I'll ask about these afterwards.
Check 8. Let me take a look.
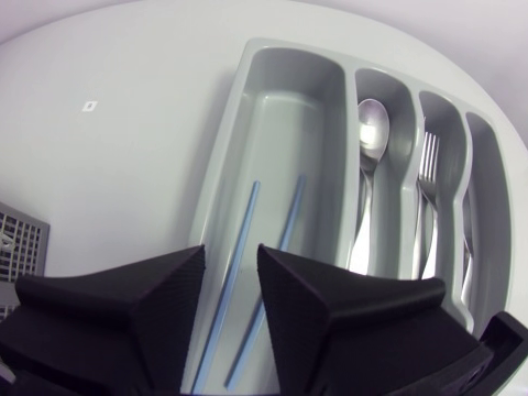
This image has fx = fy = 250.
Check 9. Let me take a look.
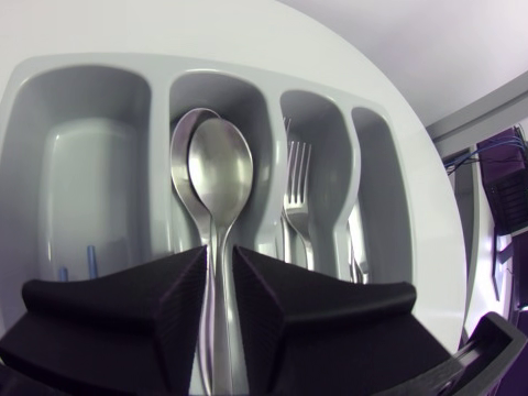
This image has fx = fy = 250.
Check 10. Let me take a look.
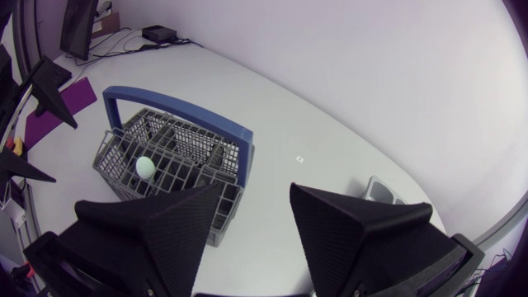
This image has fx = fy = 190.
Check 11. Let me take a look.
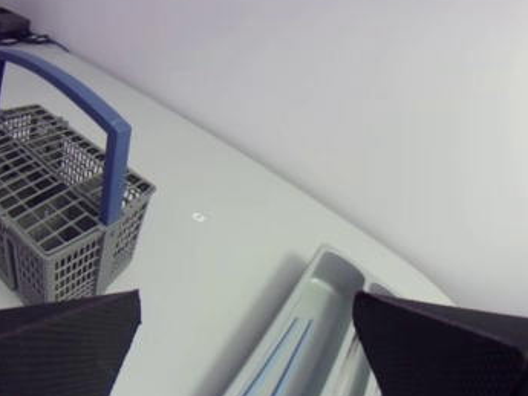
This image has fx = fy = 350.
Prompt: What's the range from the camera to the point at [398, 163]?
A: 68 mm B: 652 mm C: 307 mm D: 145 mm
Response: B

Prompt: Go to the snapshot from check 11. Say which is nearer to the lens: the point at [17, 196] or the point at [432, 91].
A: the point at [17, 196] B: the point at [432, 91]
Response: A

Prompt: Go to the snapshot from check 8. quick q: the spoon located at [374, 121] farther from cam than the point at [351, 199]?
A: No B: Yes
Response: B

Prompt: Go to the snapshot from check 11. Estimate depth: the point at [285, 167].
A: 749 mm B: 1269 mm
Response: A

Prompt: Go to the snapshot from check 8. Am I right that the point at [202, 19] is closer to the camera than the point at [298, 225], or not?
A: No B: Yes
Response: A

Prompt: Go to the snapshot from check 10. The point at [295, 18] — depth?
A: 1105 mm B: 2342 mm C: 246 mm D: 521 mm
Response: D

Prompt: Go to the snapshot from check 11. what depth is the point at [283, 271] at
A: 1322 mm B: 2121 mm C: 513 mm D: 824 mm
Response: C

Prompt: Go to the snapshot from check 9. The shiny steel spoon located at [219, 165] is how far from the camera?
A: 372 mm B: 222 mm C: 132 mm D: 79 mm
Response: C

